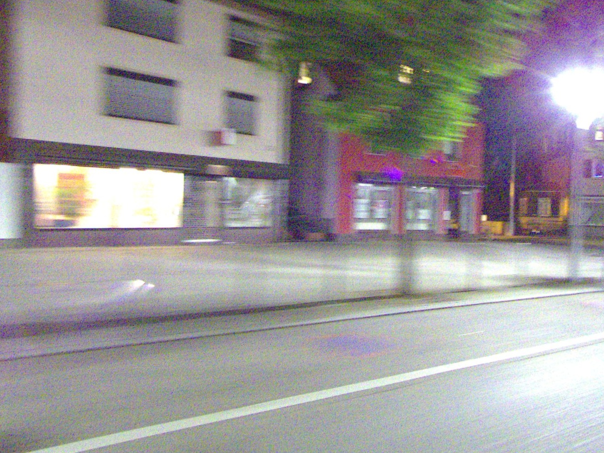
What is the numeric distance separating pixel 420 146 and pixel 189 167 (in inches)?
401

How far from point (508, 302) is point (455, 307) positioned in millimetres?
1221

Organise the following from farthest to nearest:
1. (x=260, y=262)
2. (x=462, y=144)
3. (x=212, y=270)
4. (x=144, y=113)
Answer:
(x=462, y=144), (x=144, y=113), (x=260, y=262), (x=212, y=270)

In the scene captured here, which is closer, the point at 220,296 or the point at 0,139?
the point at 220,296

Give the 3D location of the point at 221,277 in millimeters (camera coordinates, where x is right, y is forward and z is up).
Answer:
(-1714, 9743, -1045)

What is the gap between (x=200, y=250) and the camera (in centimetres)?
1450

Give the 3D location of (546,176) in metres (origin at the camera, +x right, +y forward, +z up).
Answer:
(23.65, 44.98, 4.67)

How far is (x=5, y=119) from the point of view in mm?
12762

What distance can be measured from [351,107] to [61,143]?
10426 millimetres

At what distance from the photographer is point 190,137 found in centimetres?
1647

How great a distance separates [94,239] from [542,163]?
4444cm

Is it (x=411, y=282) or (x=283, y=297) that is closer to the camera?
(x=283, y=297)

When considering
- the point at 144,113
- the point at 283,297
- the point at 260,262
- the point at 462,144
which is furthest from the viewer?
the point at 462,144

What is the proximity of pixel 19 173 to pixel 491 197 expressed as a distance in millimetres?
46123

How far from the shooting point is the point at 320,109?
8.49m

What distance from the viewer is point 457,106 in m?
7.52

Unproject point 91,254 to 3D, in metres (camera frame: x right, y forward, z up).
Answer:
(-5.80, 12.44, -0.73)

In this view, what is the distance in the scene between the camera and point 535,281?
1054cm

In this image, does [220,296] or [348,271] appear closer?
[220,296]

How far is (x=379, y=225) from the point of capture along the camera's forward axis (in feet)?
73.6

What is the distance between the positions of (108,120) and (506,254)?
1523 cm

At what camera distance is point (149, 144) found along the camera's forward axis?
15.5m

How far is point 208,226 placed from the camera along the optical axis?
17.3 meters
